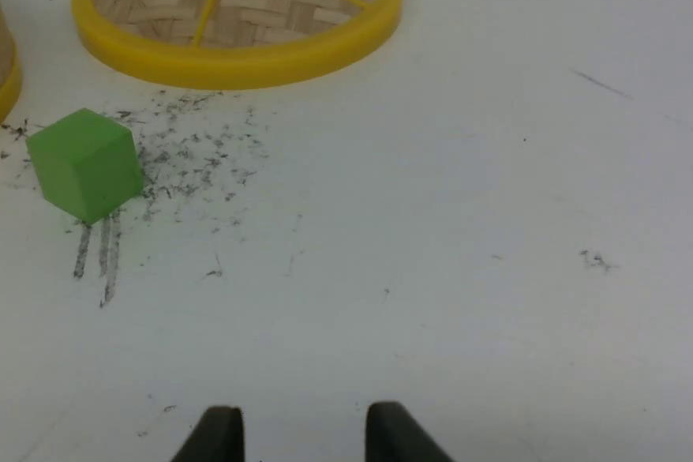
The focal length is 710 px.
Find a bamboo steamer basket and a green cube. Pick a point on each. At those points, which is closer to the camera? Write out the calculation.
Bamboo steamer basket: at (193, 31), depth ≈ 42.3 cm
Green cube: at (81, 152), depth ≈ 31.7 cm
Compare the depths: 31.7 < 42.3
Answer: green cube
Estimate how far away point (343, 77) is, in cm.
42.0
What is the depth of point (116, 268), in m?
0.312
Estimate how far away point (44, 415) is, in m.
0.257
